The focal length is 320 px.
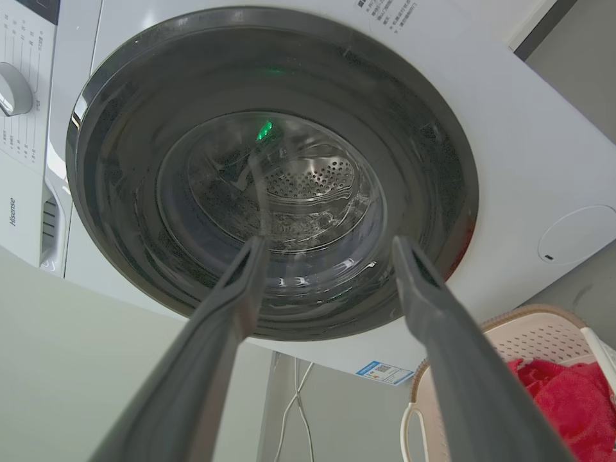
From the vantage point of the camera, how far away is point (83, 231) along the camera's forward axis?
49.1cm

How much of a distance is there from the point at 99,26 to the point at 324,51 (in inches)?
9.72

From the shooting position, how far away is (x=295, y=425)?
119.2cm

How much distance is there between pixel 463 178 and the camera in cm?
35.0

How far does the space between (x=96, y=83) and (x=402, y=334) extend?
1.907ft

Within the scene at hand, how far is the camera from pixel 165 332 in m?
1.365

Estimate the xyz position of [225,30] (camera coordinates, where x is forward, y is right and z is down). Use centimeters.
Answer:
(28.0, -7.3, -17.8)

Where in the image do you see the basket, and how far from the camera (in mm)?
(532, 333), 422 mm

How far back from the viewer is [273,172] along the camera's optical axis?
43.8 cm

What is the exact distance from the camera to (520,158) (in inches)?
14.41

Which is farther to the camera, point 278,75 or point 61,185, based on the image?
point 61,185

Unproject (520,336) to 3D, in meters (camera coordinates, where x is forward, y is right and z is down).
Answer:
(0.435, 0.305, 0.152)

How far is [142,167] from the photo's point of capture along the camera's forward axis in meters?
0.380

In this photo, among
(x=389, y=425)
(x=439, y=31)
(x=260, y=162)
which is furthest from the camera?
(x=389, y=425)

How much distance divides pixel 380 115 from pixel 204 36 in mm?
178

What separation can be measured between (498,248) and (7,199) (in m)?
0.738

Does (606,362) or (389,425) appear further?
(389,425)

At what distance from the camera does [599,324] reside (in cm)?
44.0
